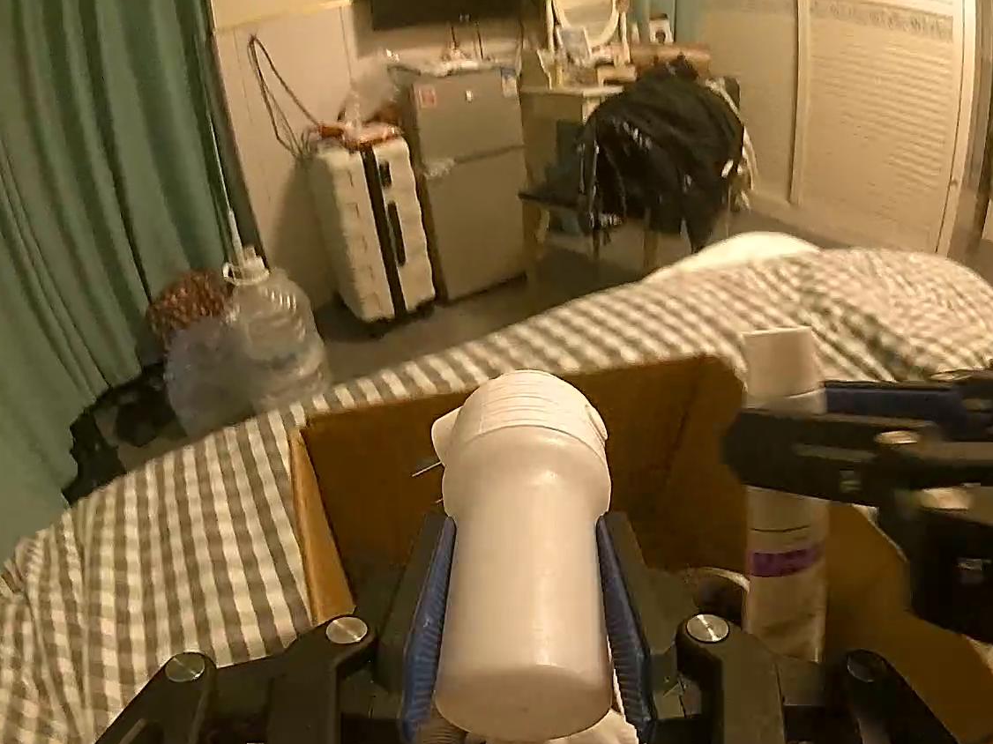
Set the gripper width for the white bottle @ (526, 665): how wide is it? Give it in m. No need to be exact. That'd be about 0.03 m.
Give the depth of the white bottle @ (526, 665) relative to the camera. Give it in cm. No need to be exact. 8 cm, roughly.
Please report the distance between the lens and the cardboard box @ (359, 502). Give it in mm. Approximately 207 mm.
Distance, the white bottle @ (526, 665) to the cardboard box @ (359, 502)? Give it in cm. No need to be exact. Roughly 15 cm.
